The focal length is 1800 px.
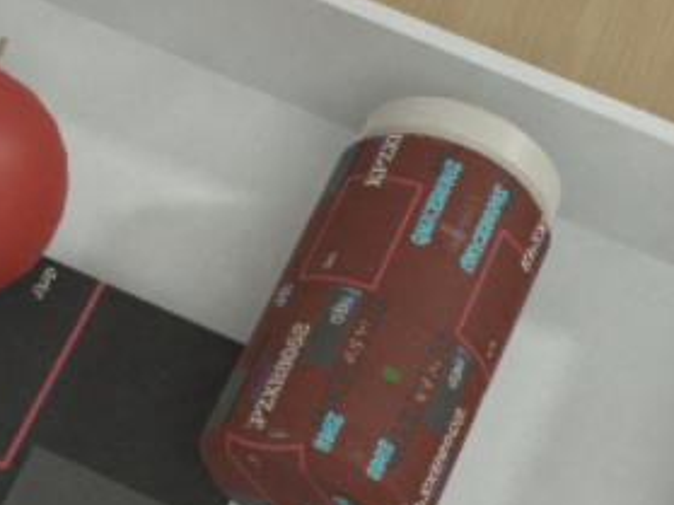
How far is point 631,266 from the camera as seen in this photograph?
2.167 ft

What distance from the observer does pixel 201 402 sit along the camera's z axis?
23.32 inches

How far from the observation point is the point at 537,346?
25.31 inches

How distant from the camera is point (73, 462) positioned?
1.897 ft

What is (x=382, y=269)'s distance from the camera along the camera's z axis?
0.549 metres

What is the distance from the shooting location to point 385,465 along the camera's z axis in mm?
526

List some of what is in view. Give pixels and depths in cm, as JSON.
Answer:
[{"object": "jar", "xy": [385, 329], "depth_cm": 54.0}]
